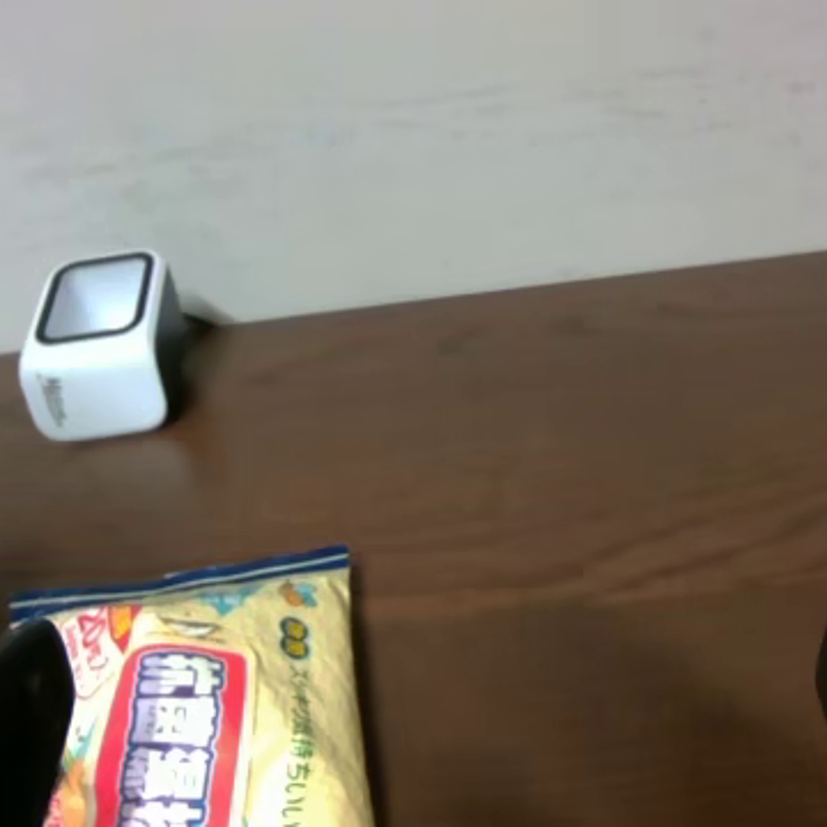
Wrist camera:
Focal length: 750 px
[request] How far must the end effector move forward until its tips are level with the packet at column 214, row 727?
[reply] 9.9 centimetres or so.
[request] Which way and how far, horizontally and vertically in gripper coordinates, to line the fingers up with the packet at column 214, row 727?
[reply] It's 6.8 centimetres to the left and 11.7 centimetres down.
